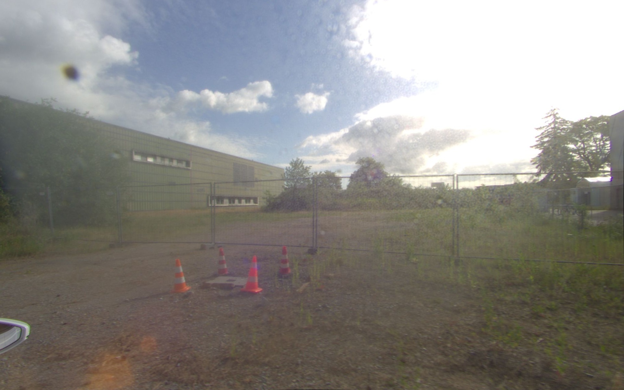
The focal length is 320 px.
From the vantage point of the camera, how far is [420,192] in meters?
62.3

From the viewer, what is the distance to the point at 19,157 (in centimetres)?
1508

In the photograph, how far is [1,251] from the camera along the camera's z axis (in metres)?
9.10

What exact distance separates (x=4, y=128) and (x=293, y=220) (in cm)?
1664

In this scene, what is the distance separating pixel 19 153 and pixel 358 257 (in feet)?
56.7

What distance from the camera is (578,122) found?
227 feet

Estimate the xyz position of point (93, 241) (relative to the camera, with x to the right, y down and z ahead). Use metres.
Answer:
(-8.08, 1.44, 11.78)

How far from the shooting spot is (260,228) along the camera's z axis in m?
17.2

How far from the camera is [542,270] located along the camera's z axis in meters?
5.94

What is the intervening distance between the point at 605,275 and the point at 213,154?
181 ft

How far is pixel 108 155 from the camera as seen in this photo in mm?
21246

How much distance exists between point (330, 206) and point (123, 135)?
96.0ft

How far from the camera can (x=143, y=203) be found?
134 ft

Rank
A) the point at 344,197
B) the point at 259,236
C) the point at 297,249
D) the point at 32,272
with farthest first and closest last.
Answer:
the point at 344,197
the point at 259,236
the point at 297,249
the point at 32,272

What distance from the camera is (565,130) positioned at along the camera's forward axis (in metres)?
77.9

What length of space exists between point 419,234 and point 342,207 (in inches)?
1449

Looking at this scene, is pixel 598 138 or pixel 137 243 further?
pixel 598 138

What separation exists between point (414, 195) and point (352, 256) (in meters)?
56.4

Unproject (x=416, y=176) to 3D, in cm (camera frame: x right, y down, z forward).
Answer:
(252, -57, 769)

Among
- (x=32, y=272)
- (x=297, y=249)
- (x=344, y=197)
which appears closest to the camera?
(x=32, y=272)

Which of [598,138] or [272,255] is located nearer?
[272,255]

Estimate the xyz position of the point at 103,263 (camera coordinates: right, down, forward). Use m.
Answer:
(-5.09, 1.46, 7.76)

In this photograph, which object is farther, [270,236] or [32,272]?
[270,236]
